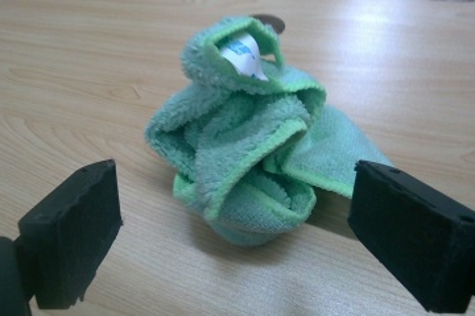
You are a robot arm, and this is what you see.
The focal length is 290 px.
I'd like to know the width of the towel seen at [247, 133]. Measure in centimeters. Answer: 8.5 cm
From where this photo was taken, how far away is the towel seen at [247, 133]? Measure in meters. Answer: The depth is 0.127 m.
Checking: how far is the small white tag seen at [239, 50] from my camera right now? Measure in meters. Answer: 0.113 m or so.
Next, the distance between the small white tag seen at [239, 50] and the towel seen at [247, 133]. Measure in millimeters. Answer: Approximately 35 mm.
